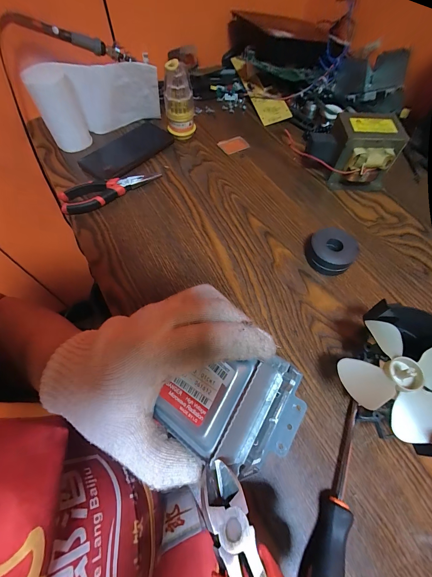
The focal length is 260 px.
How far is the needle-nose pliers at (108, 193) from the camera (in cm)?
40.8
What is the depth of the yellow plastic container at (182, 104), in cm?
44.1
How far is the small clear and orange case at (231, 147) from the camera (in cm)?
48.4
